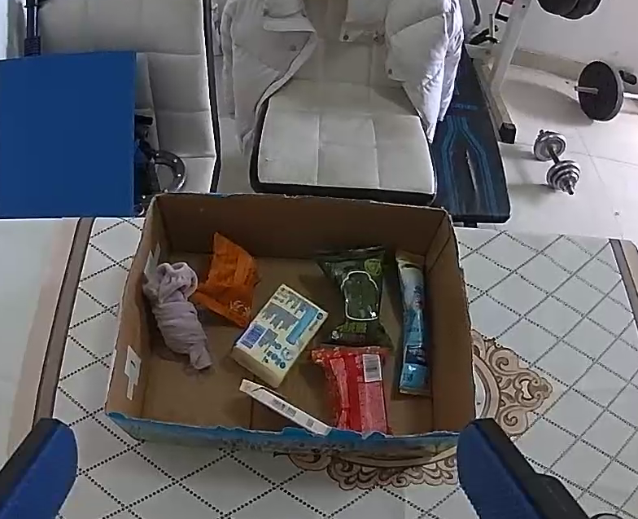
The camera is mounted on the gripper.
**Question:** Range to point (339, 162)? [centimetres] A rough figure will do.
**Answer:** The depth is 116cm.

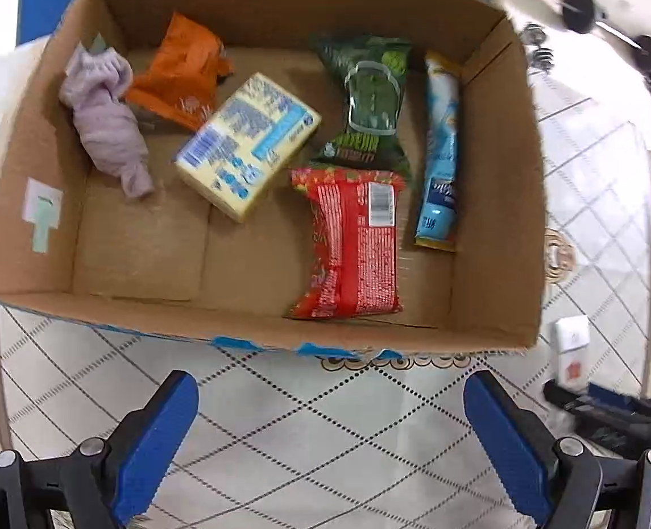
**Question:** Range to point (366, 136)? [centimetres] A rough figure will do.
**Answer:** The depth is 23cm.

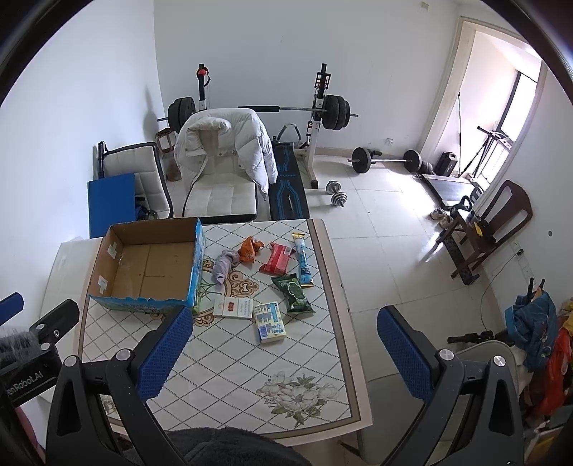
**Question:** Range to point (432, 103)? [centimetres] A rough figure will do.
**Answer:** The depth is 180cm.

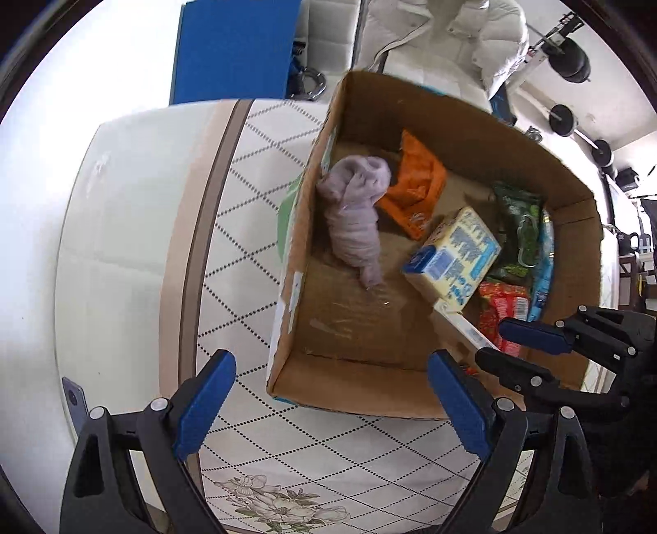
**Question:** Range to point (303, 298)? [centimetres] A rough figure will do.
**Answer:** The depth is 25cm.

